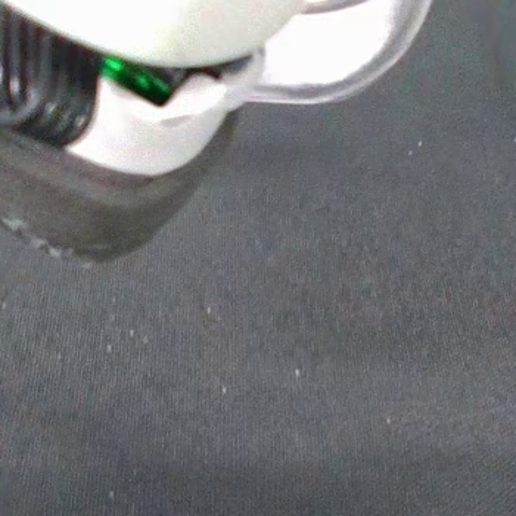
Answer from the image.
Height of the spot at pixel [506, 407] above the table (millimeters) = 0
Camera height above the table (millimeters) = 144
